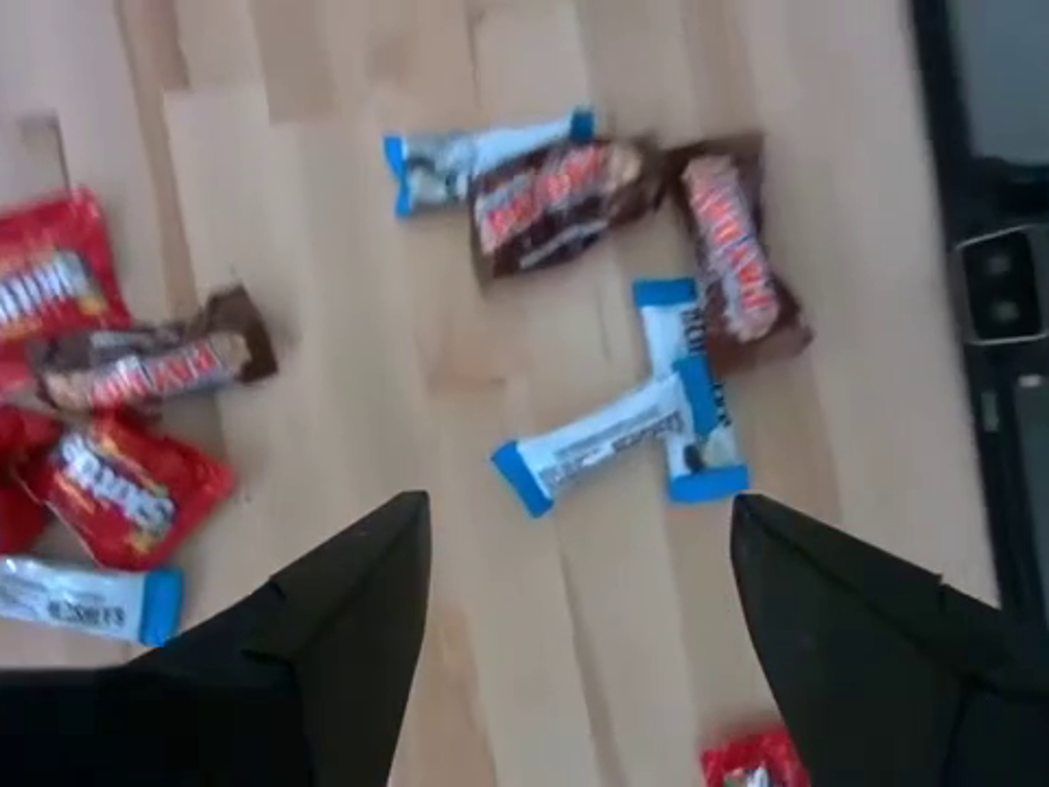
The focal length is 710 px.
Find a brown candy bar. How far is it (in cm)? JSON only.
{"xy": [108, 370], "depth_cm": 27.8}
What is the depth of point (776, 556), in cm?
9.1
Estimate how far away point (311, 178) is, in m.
0.298
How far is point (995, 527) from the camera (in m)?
0.309
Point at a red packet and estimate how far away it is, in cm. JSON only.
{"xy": [12, 272], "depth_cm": 28.6}
